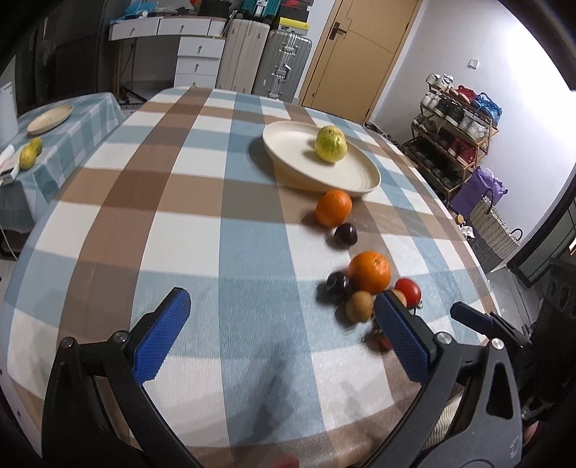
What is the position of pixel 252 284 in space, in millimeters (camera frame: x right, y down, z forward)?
(-24, 48, 174)

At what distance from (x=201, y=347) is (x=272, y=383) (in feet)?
0.180

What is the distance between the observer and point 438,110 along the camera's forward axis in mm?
1217

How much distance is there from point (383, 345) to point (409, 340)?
0.119 meters

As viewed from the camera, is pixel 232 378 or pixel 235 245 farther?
pixel 235 245

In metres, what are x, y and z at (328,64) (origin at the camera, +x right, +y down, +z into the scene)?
(0.486, -1.709, 1.861)

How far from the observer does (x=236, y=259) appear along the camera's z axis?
0.186 meters

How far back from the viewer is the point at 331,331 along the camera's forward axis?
164 millimetres

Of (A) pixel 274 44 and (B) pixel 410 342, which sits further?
(A) pixel 274 44

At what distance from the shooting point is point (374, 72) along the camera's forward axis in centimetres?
195.7

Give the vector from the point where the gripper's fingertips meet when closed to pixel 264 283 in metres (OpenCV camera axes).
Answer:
(-0.014, 0.013, 0.048)

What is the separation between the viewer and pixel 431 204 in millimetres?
406

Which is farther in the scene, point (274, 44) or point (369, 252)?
point (274, 44)

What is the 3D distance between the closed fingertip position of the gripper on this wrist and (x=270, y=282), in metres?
0.052

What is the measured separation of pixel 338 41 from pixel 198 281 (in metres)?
2.531

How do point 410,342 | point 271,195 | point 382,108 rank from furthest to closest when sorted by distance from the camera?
point 382,108, point 271,195, point 410,342

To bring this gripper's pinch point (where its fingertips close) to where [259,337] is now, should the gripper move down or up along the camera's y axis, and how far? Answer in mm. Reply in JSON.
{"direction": "down", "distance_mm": 46}

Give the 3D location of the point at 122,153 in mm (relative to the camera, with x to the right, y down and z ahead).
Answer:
(-218, -99, 233)

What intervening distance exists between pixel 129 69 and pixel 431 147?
2.882m

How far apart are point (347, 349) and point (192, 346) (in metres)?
0.120

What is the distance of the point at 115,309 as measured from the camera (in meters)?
0.120

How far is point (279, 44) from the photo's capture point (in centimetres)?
126.0

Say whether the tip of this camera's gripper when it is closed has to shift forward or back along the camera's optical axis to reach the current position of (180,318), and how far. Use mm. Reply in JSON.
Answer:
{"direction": "back", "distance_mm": 36}

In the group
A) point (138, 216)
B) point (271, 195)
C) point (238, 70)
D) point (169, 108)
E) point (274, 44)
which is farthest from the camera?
point (238, 70)

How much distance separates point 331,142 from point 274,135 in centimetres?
9.3

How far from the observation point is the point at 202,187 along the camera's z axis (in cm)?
23.4

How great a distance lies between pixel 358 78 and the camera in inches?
79.23
